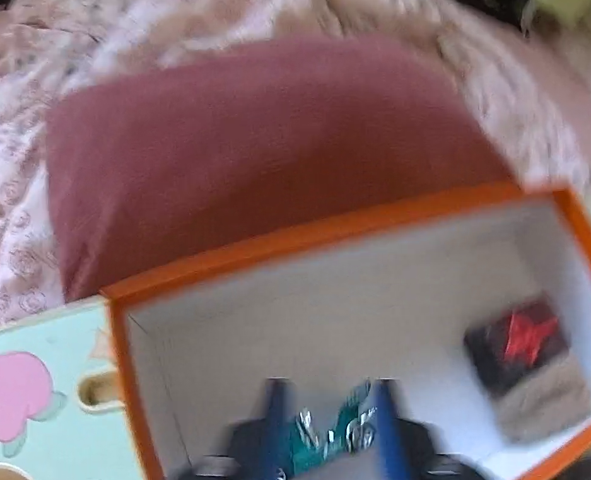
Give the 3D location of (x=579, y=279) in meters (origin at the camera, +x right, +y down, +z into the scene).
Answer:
(0.163, 0.017, 0.182)

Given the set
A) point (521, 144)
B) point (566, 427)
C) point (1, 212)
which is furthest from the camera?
point (521, 144)

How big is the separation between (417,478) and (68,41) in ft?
2.204

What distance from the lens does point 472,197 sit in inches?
7.20

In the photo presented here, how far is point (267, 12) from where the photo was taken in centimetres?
41.7

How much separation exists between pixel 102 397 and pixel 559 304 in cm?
26.4

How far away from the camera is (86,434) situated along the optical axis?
167mm

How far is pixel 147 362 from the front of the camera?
15.4 centimetres

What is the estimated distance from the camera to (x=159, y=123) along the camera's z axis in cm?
22.7

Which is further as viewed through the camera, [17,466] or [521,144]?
[521,144]

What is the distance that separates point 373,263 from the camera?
19.3 cm

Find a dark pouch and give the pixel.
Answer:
[525, 345]

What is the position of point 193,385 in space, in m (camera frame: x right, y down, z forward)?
(-0.048, 0.065, 0.166)

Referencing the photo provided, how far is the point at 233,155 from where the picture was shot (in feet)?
0.691

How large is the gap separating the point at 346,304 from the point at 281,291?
0.110 ft

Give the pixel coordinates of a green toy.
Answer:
(330, 436)

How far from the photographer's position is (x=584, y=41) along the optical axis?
0.730 meters

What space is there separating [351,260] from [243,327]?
6.0cm

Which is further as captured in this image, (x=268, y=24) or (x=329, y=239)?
(x=268, y=24)
